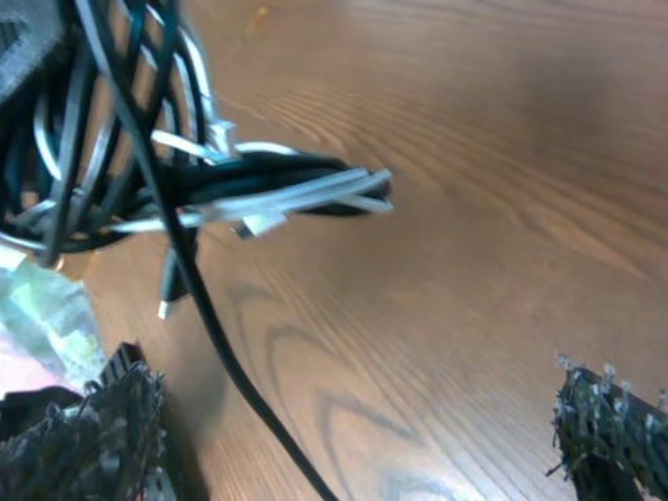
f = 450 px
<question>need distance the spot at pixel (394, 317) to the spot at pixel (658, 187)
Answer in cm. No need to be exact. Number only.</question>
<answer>22</answer>
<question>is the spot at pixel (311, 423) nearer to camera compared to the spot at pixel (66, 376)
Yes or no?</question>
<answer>Yes</answer>
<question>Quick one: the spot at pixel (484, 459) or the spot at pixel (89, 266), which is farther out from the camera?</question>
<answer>spot at pixel (89, 266)</answer>
